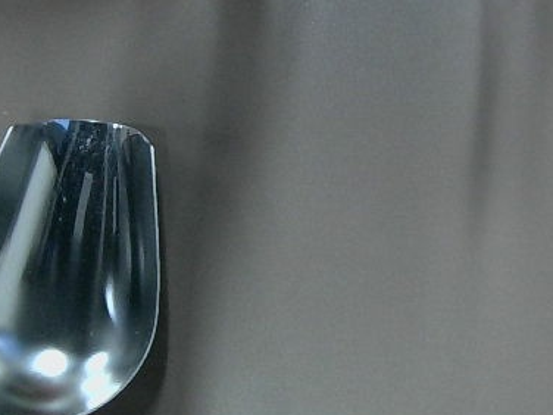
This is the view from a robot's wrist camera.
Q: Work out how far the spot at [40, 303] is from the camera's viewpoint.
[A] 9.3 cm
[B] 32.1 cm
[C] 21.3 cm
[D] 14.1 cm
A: [B]
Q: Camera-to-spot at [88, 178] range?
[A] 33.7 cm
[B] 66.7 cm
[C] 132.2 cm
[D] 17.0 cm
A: [A]
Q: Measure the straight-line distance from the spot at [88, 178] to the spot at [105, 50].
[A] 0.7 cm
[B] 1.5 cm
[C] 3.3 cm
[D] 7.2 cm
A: [D]
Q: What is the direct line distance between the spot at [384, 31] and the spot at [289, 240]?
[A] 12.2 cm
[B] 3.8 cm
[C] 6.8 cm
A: [A]
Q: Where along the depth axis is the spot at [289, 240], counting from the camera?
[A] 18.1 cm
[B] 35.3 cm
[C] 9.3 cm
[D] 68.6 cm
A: [B]
